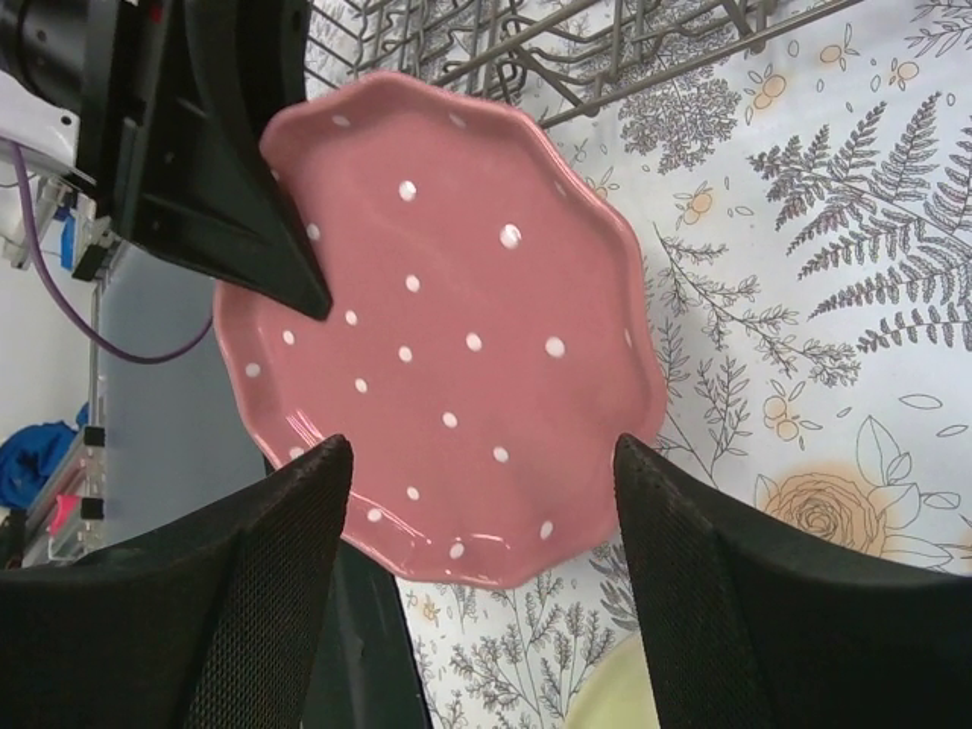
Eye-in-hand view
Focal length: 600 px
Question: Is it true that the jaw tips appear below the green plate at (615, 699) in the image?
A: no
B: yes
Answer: A

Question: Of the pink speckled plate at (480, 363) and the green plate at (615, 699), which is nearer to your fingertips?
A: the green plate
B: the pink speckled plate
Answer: B

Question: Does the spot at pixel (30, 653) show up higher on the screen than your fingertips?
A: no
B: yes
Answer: A

